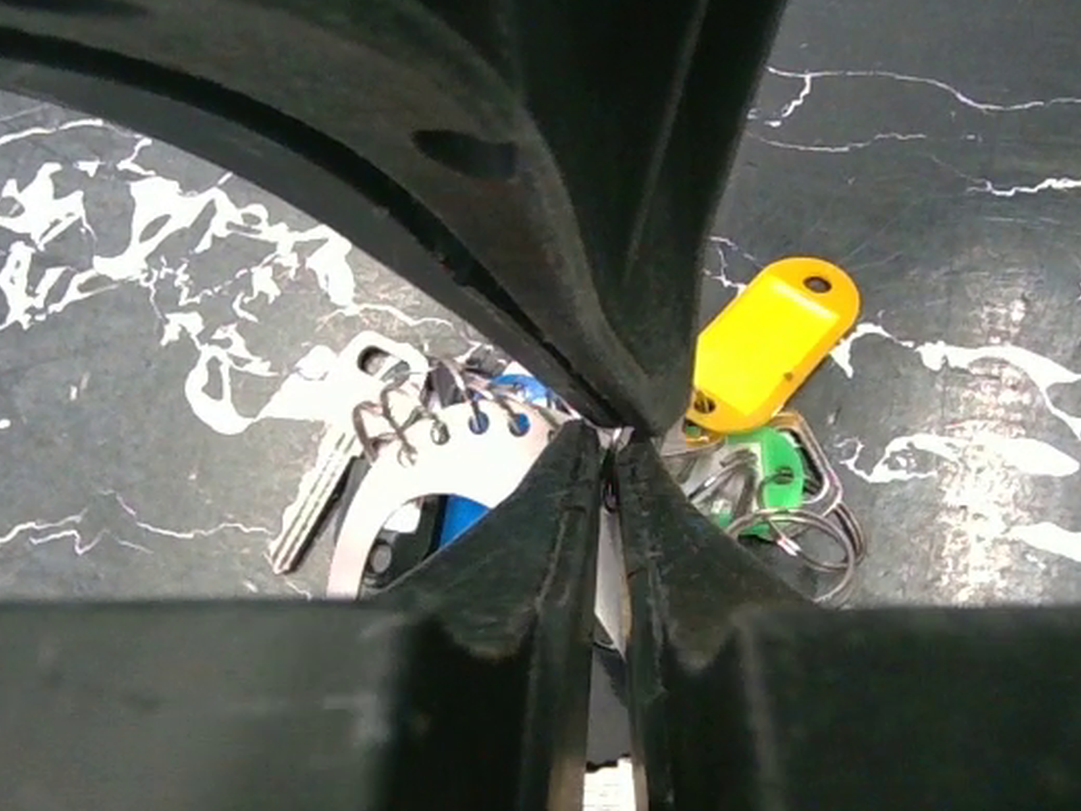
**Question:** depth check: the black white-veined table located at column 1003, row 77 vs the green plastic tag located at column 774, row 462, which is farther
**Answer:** The black white-veined table

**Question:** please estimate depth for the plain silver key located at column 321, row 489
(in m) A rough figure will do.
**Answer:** 0.19 m

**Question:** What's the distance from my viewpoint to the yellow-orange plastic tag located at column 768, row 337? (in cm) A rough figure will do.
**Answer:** 18 cm

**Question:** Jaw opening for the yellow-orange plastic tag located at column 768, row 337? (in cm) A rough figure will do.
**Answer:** 2 cm

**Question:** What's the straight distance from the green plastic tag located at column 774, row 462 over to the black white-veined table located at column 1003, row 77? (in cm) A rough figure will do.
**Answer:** 10 cm

